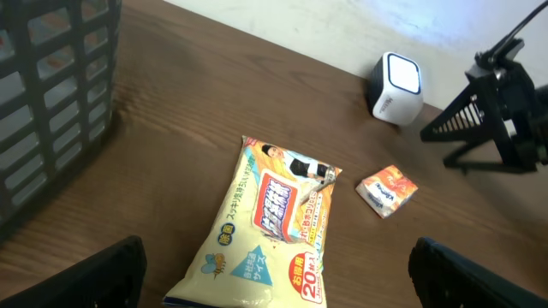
Is the small box at (x=387, y=188) less than 0.62 meters from the gripper's fingertips? Write 1 for yes and 0 for no. Answer: 1
